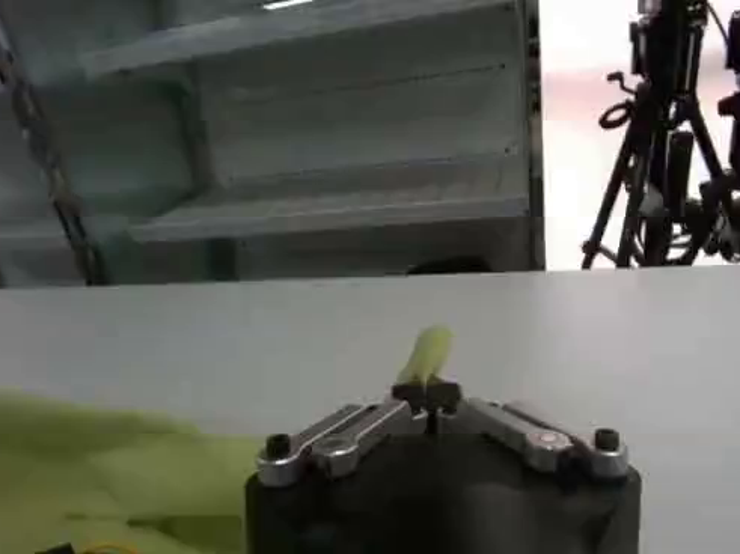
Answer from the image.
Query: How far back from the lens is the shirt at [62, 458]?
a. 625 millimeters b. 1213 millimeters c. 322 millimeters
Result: c.
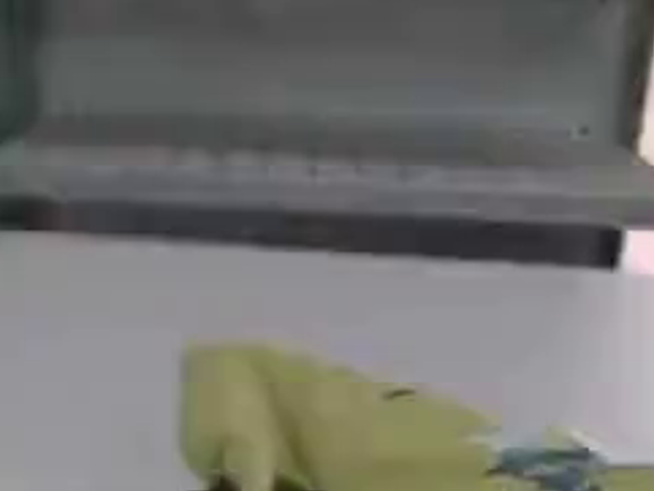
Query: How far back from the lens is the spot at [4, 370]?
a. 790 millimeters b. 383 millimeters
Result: b.
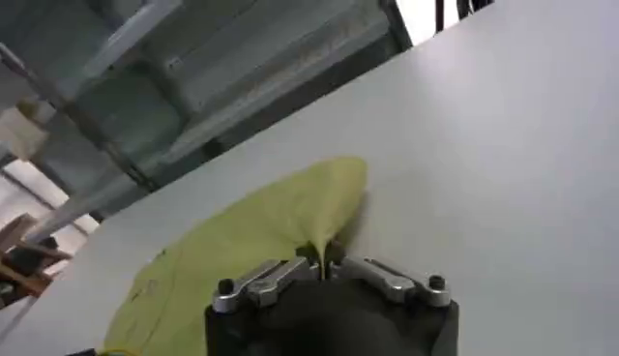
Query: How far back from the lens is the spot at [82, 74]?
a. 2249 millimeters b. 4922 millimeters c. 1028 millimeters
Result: c.
